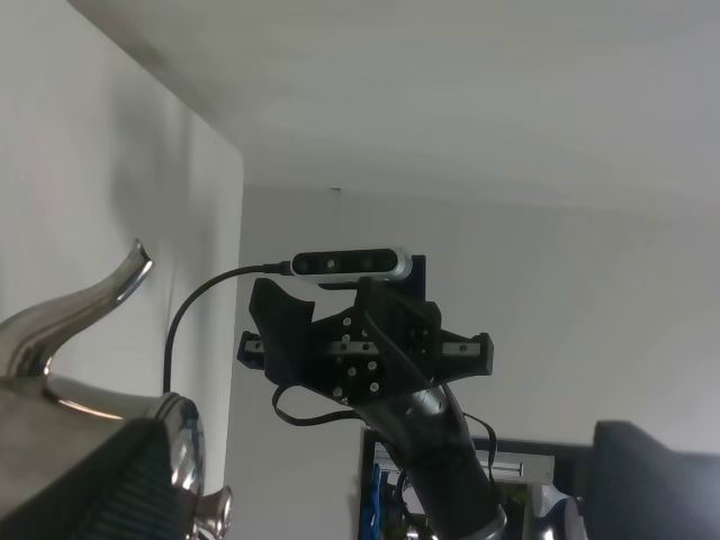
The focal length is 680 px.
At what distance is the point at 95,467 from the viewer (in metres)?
0.098

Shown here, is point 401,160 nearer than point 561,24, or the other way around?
point 561,24

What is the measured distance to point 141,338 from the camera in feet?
1.736

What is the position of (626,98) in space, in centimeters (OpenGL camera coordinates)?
(19.4, 13.1, -51.4)

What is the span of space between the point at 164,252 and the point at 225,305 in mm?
216

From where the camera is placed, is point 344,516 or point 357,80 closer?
point 357,80

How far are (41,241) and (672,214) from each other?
74.2 centimetres

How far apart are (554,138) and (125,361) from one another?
40.5 cm

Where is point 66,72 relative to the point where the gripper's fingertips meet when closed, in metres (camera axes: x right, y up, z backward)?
(-0.166, 0.140, -0.251)

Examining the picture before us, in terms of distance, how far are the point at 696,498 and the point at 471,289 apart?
0.787 metres

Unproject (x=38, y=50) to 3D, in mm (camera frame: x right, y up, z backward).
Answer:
(-163, 112, -343)

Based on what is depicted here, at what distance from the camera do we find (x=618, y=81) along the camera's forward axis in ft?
1.591

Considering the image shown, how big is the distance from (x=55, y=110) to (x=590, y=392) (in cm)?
71.1

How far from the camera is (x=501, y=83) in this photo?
50.2 cm

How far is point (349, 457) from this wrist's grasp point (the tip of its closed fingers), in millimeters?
736

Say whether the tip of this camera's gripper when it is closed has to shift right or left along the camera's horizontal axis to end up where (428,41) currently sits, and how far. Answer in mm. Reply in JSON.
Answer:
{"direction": "right", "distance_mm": 36}

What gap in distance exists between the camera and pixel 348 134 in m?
0.639

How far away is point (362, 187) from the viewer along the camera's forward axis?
83.4cm

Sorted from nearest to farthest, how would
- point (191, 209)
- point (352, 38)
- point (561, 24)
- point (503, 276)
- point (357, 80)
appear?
point (561, 24) → point (352, 38) → point (357, 80) → point (191, 209) → point (503, 276)

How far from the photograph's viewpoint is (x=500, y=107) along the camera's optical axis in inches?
21.54

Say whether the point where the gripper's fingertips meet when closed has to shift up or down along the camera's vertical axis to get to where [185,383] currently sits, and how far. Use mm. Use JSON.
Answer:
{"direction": "down", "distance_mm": 73}

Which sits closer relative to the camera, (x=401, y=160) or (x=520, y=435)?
(x=401, y=160)

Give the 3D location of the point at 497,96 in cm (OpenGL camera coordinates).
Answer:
(10.1, 13.6, -52.4)

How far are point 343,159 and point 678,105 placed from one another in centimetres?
32.8

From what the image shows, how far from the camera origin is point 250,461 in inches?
33.07

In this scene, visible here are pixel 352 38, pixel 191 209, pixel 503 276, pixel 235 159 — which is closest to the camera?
pixel 352 38

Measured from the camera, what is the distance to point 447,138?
0.632 meters
